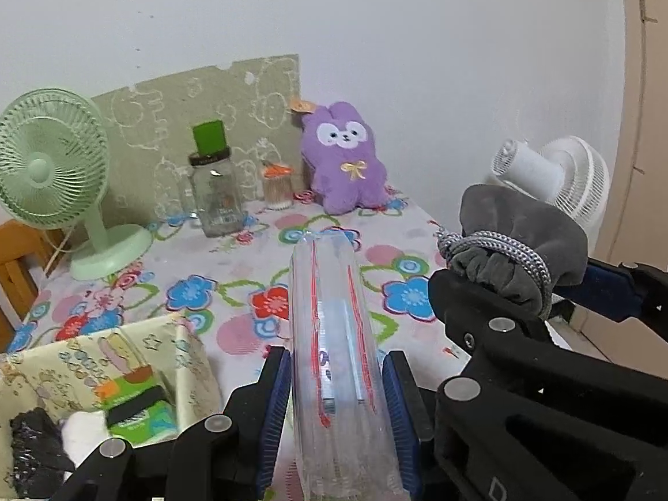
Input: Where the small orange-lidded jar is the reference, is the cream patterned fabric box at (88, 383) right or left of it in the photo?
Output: left
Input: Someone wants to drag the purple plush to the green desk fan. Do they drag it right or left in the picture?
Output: left
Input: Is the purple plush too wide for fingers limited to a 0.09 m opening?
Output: Yep.
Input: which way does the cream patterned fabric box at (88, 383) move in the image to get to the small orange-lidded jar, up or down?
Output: up
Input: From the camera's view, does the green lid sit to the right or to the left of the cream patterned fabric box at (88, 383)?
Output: right
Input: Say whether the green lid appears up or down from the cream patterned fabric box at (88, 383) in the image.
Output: up
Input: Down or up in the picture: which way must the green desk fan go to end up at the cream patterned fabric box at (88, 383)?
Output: down
